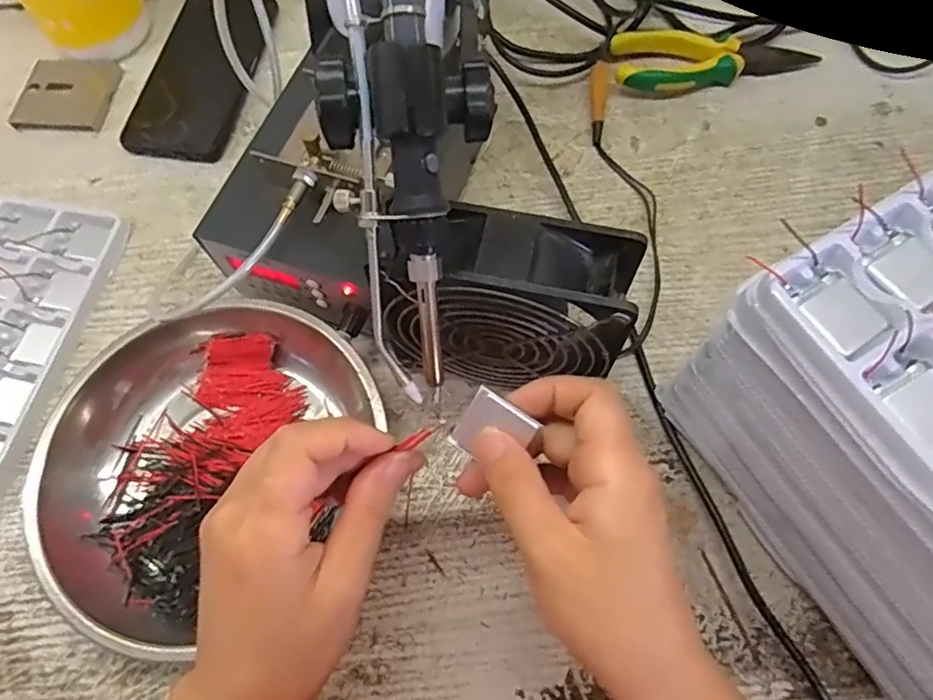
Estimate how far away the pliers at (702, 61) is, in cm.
43.9
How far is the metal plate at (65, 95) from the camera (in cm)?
45.7
